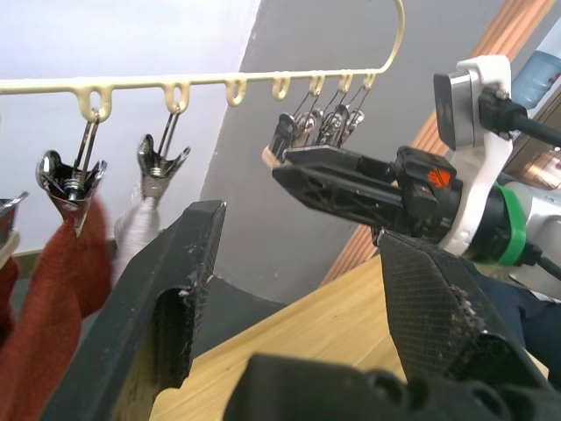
What is the depth value of the spot at (343, 341) in cm?
39.8 cm
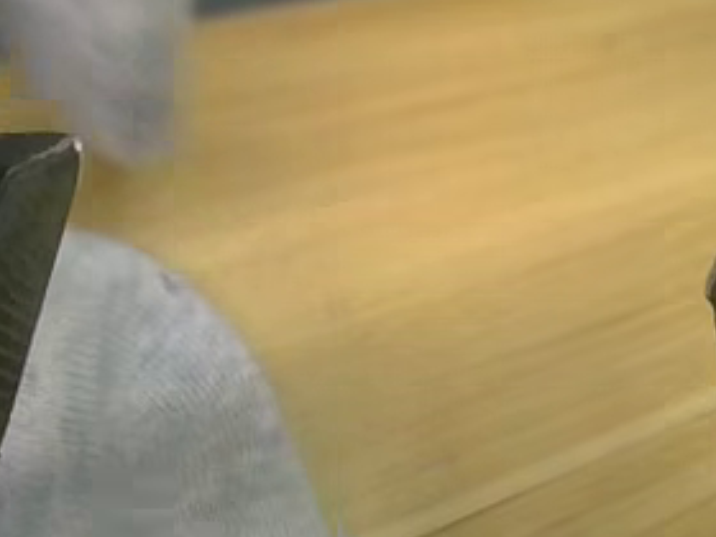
What is the depth value of the spot at (147, 382) in cm?
14.9 cm
